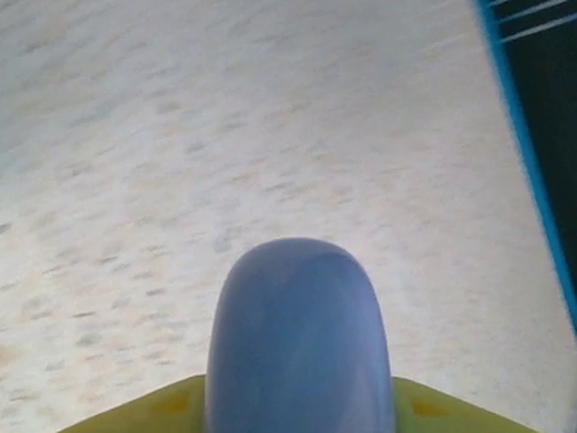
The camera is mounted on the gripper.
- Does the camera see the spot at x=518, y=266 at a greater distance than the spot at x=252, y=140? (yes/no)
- Yes.
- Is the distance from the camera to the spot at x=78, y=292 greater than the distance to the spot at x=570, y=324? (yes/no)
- No.
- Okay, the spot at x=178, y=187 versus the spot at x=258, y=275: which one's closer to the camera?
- The spot at x=258, y=275.
